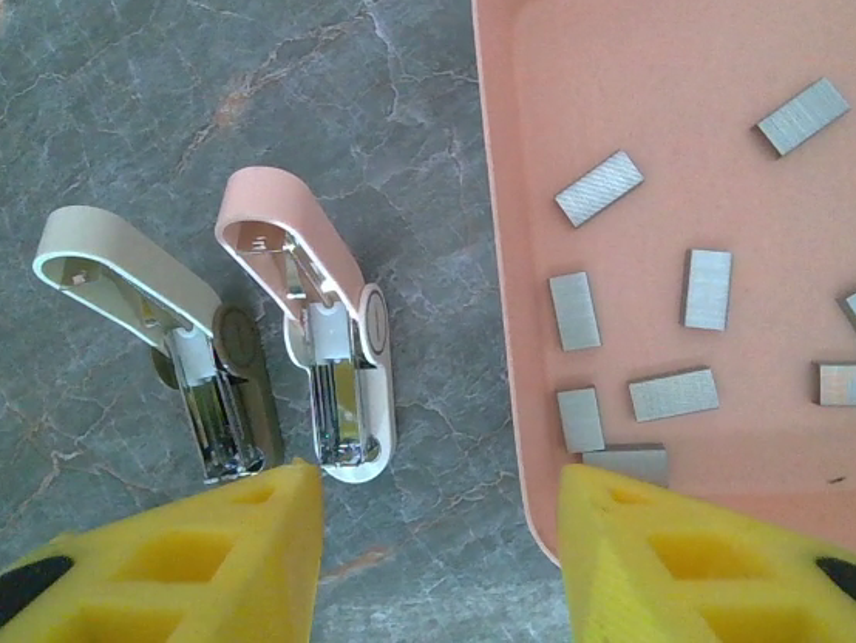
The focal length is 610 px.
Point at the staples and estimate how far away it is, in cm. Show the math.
Pixel: (601, 186)
Endpoints: (564, 213), (634, 163)
Size in pixels = √((634 − 564)² + (213 − 163)²) = 86 px
Real size ≈ 2.6 cm
Distance from the camera = focal length × real size ÷ size in pixels = 610 × 2.6 ÷ 86 = 18.4 cm
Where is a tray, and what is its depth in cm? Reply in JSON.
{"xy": [680, 56], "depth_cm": 18.9}
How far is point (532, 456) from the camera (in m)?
0.165
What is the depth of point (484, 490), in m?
0.201
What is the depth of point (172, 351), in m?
0.200
